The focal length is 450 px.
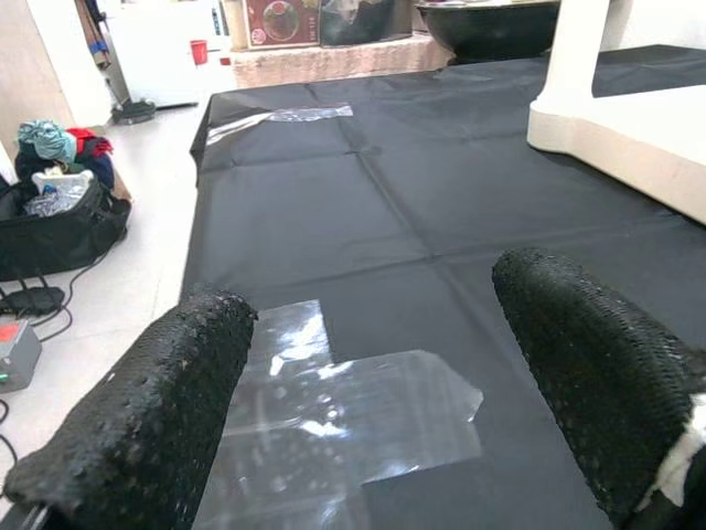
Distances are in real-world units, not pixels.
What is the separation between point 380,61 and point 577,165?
37.46 inches

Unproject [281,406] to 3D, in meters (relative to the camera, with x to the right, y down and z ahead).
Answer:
(-0.031, 0.060, 0.193)

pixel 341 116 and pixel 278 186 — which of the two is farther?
pixel 341 116

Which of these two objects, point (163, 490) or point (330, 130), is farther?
point (330, 130)

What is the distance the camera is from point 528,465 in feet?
0.54

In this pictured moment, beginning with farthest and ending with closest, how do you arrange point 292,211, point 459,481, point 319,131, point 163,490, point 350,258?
1. point 319,131
2. point 292,211
3. point 350,258
4. point 459,481
5. point 163,490

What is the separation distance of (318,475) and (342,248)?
0.16 m

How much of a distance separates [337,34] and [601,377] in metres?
1.25

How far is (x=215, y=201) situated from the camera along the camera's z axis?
373 mm

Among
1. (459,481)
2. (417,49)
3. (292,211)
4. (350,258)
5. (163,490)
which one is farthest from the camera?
(417,49)

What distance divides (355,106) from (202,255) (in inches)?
14.06

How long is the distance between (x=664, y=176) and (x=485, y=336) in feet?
0.66

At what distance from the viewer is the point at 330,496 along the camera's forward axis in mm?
159

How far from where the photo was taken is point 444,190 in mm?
361

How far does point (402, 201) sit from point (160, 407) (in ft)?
0.99

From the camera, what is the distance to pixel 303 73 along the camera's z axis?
3.892 feet

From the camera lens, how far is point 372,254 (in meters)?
0.29

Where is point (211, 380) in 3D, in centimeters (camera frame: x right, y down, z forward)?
(-2.5, 2.0, 7.8)

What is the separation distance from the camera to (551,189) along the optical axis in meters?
0.35

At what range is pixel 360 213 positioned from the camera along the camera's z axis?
1.107 feet

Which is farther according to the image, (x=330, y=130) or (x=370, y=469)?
(x=330, y=130)

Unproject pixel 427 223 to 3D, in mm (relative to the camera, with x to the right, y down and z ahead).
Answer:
(51, -29, 318)

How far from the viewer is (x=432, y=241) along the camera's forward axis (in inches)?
11.74
